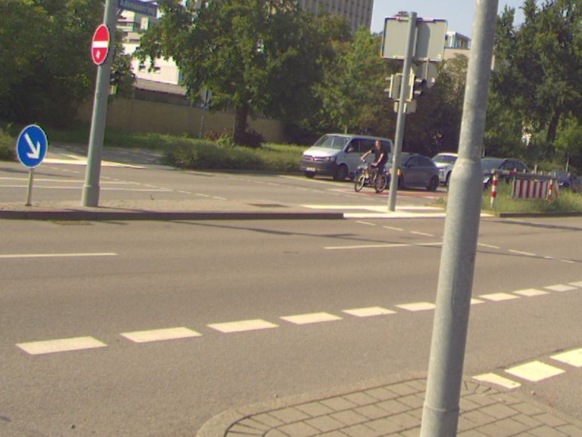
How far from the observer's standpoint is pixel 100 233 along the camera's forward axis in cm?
1064

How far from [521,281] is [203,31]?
36290 mm

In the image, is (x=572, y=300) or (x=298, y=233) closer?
(x=572, y=300)

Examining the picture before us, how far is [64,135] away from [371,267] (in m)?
28.3

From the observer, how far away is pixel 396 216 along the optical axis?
1721cm

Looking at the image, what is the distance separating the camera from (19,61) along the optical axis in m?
29.8

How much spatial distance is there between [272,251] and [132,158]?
71.9 ft

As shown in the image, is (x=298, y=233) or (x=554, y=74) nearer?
(x=298, y=233)

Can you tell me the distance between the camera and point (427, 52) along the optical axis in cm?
1799

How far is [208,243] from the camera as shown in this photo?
10.6m

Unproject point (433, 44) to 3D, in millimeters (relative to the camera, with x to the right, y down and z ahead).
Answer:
(3355, -3957, 17922)

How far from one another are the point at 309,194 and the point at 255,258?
13.2m

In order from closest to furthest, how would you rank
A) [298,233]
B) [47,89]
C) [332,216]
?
[298,233] → [332,216] → [47,89]

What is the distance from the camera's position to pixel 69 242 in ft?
31.5

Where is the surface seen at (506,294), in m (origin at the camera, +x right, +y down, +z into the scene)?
(2.23, 0.76, 7.95)

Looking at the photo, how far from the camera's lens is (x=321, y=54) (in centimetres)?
4287

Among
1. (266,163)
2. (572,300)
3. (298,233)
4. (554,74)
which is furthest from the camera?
(554,74)

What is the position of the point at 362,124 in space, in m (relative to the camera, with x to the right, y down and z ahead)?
(5.47, -6.84, 58.65)

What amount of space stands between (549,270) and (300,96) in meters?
31.8

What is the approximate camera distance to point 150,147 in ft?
120

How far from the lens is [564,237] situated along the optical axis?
15746 millimetres

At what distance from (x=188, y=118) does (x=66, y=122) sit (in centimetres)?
1625

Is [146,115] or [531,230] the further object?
[146,115]
